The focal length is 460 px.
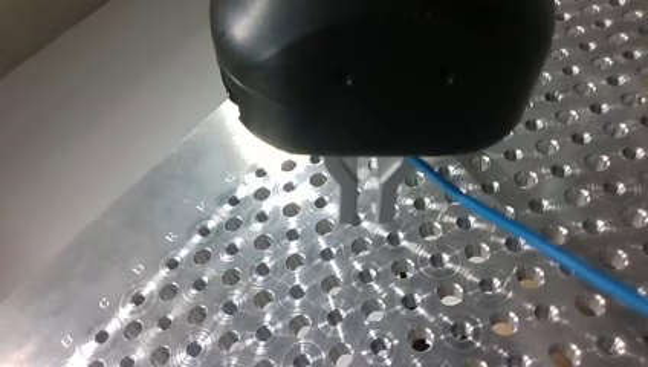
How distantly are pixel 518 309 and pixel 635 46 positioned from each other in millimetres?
150

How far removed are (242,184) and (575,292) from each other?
0.494 feet

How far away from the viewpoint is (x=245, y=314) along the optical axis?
184 mm

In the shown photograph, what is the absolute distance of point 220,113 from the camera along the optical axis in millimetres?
269

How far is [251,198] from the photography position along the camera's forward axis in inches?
8.75

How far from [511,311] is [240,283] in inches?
4.13

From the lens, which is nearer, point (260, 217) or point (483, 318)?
point (483, 318)

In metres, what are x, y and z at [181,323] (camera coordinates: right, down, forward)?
(-0.060, 0.051, 0.189)

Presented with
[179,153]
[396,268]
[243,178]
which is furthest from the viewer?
[179,153]

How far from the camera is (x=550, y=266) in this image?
166mm

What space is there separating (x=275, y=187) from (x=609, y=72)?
0.164 metres

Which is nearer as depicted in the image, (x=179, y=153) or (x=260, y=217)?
(x=260, y=217)

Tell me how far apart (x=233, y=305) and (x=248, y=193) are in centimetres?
5.8

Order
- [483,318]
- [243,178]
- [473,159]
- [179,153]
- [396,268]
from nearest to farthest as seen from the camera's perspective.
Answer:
1. [483,318]
2. [396,268]
3. [473,159]
4. [243,178]
5. [179,153]

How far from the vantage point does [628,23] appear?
23.1 centimetres

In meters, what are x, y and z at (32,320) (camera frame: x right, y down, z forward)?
(-0.133, 0.055, 0.209)

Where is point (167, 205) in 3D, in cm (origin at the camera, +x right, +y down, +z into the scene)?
(-8.1, 0.4, 23.3)

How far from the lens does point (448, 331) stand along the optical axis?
16.1 cm

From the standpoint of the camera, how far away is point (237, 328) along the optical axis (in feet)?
0.595

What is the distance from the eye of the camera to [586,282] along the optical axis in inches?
6.27

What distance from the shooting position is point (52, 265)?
0.228 meters

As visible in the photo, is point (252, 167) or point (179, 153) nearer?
point (252, 167)

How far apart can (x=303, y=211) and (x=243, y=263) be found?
3.5cm
